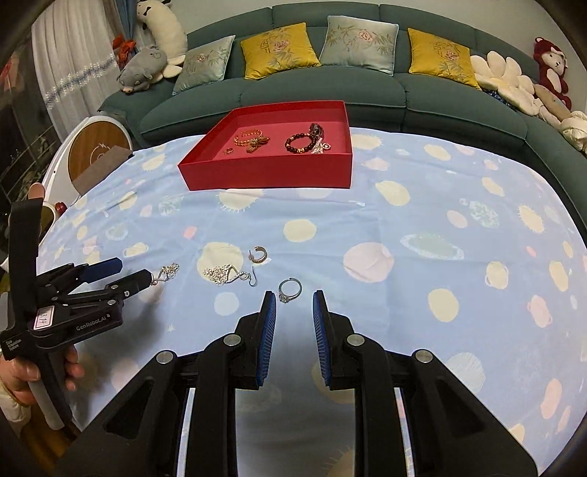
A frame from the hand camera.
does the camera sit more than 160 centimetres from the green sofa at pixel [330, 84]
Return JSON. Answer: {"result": false}
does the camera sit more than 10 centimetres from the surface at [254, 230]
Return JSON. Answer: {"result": true}
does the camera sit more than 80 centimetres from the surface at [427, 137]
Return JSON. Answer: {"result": false}
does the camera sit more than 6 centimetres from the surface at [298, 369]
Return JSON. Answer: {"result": true}
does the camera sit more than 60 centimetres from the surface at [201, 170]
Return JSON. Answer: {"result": false}
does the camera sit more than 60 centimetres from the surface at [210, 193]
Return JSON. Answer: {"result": false}
